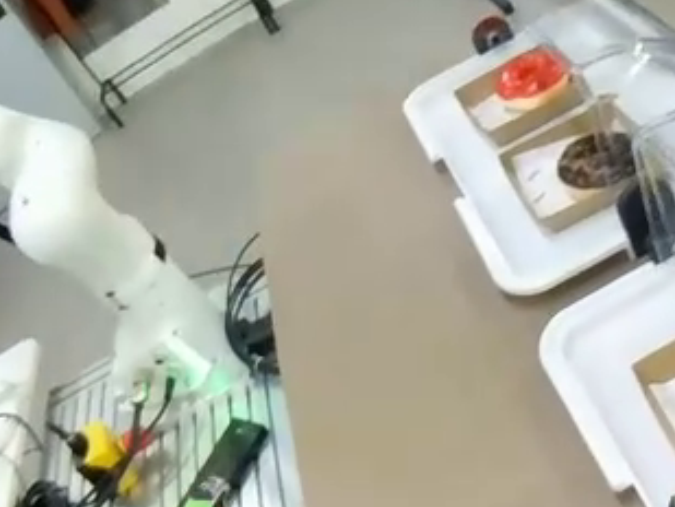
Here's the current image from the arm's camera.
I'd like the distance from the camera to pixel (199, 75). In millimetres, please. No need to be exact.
approximately 4158 millimeters
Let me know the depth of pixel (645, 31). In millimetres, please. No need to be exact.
approximately 684 millimeters
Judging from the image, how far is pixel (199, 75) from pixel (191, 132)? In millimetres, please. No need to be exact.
approximately 633 millimeters
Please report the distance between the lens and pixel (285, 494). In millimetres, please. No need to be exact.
approximately 906 millimeters
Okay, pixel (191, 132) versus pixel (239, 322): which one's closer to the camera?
pixel (239, 322)
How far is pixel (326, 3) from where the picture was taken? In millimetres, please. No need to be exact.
approximately 4032 millimeters
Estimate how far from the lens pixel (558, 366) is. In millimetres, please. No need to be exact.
approximately 620 millimeters
